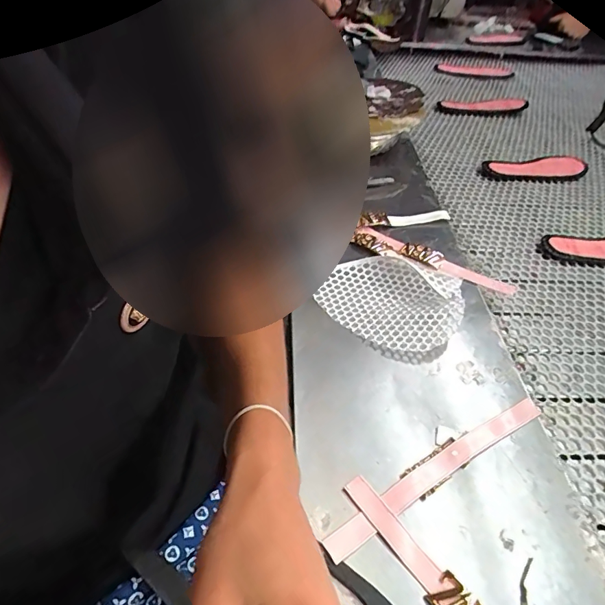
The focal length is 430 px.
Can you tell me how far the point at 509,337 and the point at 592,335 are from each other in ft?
0.366

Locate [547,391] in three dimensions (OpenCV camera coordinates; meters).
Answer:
(0.279, 0.101, 0.493)

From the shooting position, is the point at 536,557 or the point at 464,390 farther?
the point at 464,390

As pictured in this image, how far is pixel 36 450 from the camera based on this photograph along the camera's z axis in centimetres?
25.7

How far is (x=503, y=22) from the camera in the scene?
4.713 feet

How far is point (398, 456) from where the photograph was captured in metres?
0.404

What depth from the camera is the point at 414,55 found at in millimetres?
1285

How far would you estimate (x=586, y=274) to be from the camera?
628mm

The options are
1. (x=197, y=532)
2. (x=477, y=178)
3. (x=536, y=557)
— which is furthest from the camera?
(x=477, y=178)

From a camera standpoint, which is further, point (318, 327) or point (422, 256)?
point (422, 256)

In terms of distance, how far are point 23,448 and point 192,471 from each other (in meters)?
0.243

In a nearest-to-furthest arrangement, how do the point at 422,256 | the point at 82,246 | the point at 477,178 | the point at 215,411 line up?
the point at 82,246 < the point at 215,411 < the point at 422,256 < the point at 477,178

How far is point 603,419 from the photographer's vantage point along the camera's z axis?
18.43 inches

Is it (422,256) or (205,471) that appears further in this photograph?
(422,256)

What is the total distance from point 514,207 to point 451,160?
16.8 cm

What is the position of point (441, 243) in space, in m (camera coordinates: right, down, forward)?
(0.200, -0.085, 0.623)

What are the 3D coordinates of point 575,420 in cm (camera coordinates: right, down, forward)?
(29.6, 12.7, 46.8)

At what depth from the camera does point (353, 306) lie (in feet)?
1.759

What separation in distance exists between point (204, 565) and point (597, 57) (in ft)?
5.268

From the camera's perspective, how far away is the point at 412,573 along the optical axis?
1.116 ft

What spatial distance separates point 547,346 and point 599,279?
0.590ft

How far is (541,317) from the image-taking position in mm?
572

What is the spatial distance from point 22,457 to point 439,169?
31.05 inches
